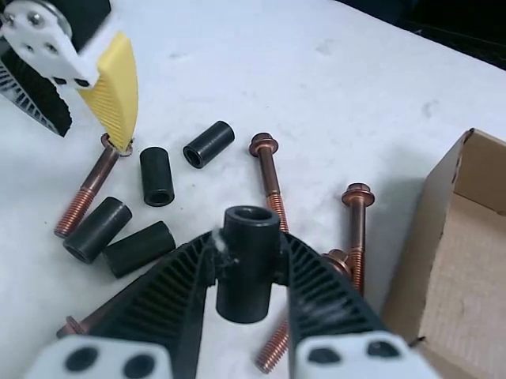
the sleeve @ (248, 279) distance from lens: 12 cm
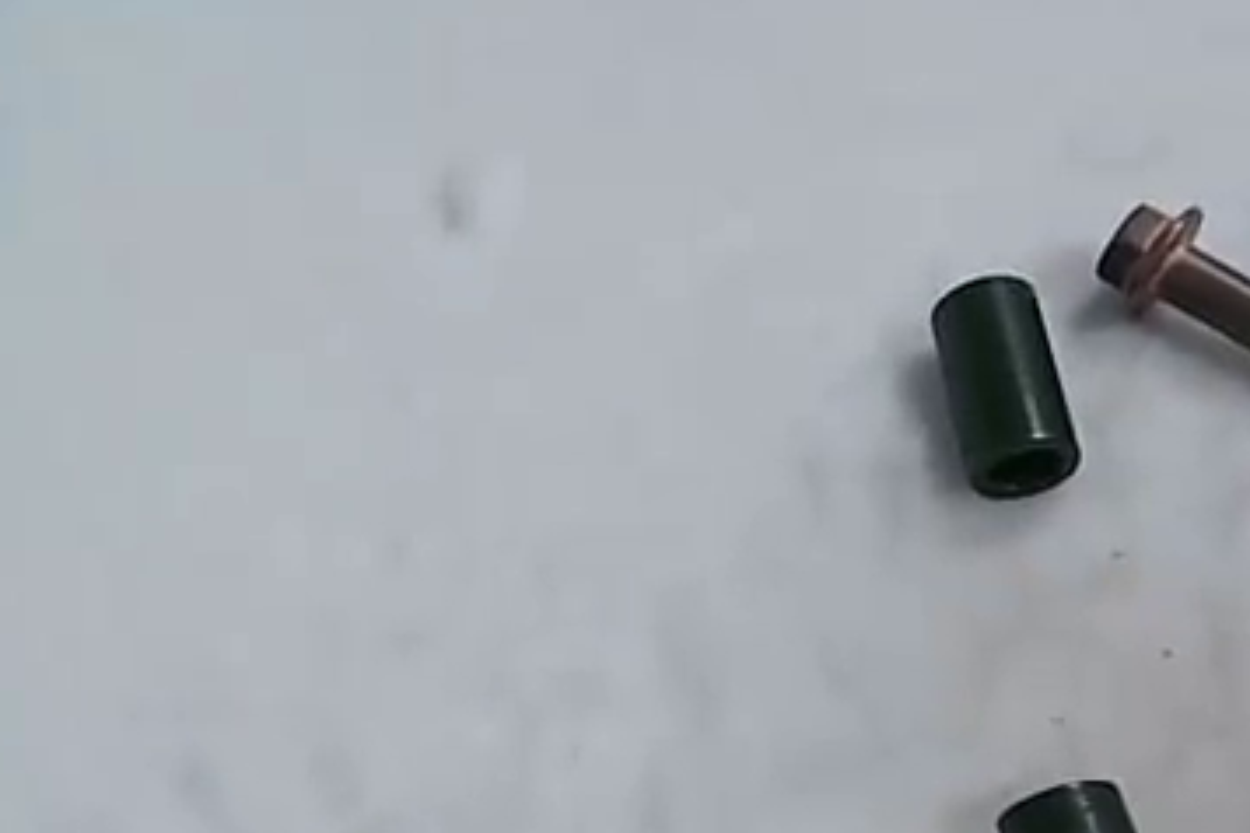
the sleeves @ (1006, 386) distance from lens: 26 cm
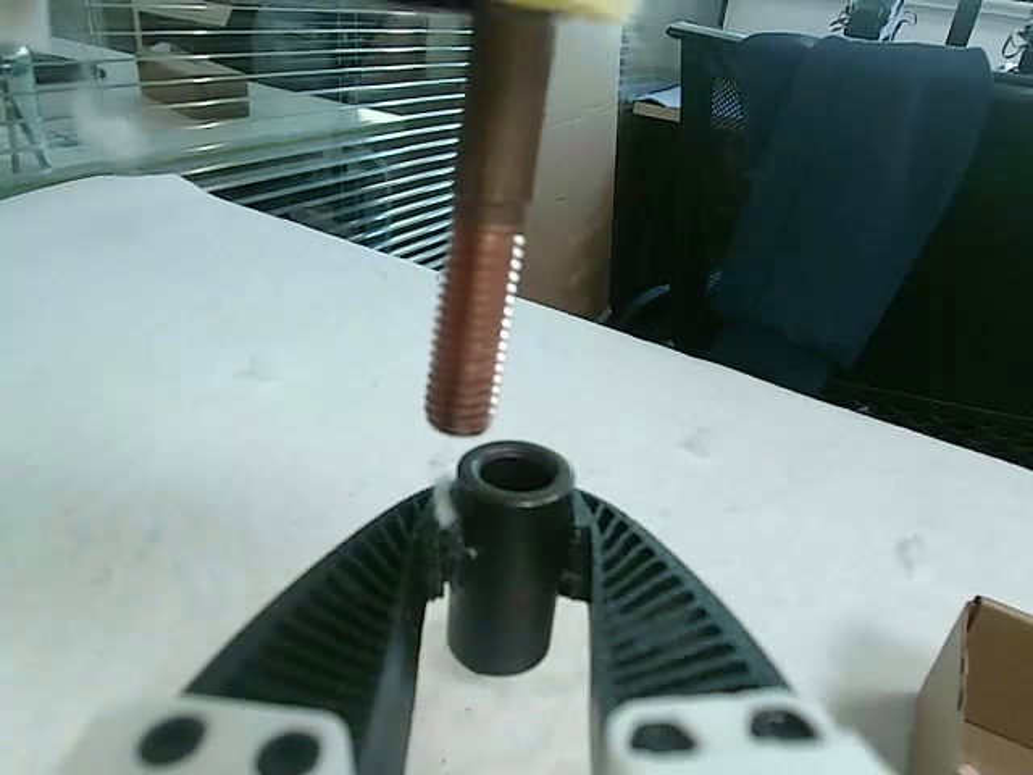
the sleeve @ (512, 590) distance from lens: 12 cm
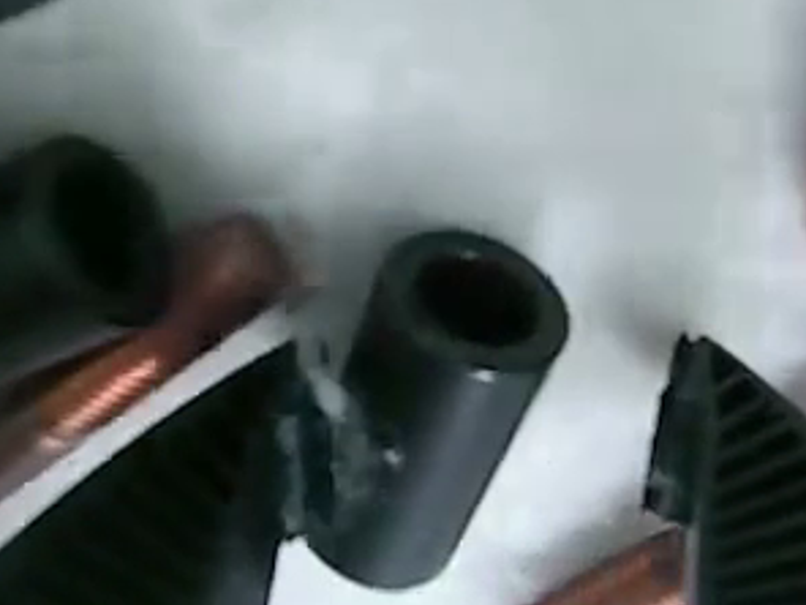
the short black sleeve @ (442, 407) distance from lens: 12 cm
